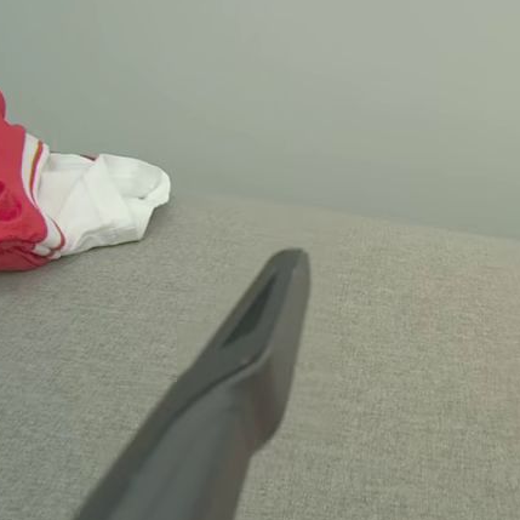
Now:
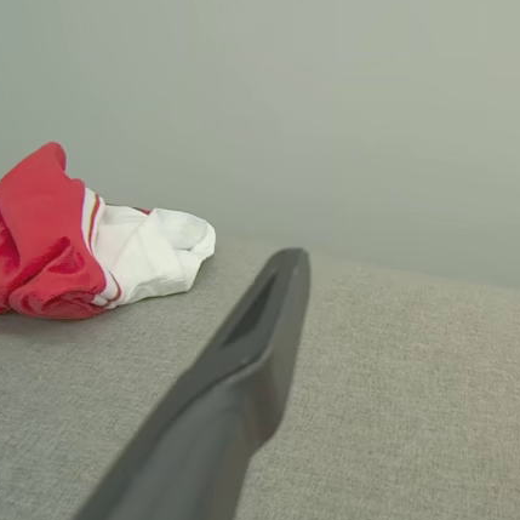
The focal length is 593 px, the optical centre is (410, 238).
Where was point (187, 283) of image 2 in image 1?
[138, 231]
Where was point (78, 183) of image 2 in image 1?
[18, 129]
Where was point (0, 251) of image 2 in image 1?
out of view
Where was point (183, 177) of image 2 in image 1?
[142, 129]
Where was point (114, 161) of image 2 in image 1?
[68, 114]
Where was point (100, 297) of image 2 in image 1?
[41, 246]
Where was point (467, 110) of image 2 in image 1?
[436, 54]
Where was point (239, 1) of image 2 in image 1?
out of view
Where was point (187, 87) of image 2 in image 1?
[141, 33]
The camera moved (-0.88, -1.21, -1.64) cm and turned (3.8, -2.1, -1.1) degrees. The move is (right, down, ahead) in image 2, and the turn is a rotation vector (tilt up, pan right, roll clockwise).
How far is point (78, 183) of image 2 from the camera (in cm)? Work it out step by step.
In image 1: (18, 129)
Lens distortion: too large to triangulate
Depth by eye ≈ 39.2 cm
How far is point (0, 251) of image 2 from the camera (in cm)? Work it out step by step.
In image 1: out of view, so can't triangulate
Depth by eye ≈ 32.3 cm
